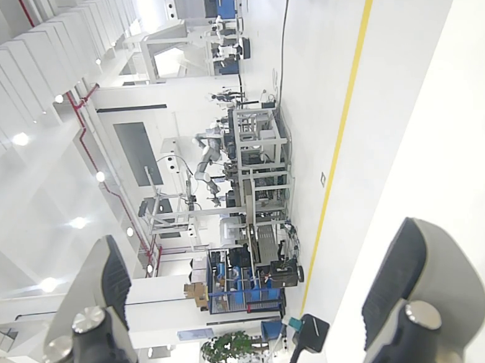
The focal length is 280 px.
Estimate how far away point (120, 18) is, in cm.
529.5
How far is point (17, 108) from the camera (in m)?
3.571
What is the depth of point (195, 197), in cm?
505.4
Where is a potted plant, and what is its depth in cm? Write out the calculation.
Pixel: (234, 344)
Edges: (201, 355), (251, 338)
Size in the image = sqrt((251 - 201)^2 + (355 - 338)^2) = 53 px
True size: about 115.6 cm
Distance = focal length * true size / size in the image = 280 * 115.6 / 53 = 610.7 cm
